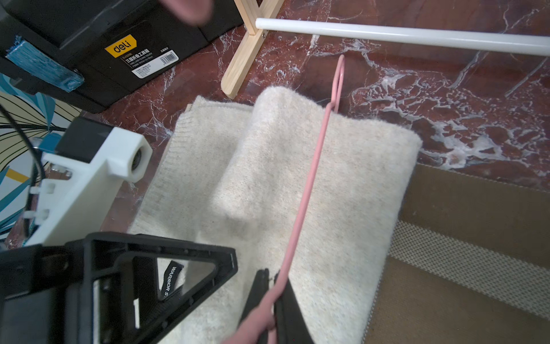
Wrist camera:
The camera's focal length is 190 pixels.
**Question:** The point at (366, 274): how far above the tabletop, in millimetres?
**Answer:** 25 mm

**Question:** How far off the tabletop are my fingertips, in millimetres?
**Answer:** 120 mm

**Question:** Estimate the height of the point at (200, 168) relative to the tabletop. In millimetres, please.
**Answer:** 26 mm

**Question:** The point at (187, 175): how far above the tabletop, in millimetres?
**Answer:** 26 mm

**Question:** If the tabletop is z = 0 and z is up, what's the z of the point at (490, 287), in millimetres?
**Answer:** 0 mm

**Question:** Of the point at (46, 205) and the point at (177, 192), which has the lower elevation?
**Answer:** the point at (177, 192)

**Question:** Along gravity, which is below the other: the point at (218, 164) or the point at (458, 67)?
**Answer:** the point at (458, 67)

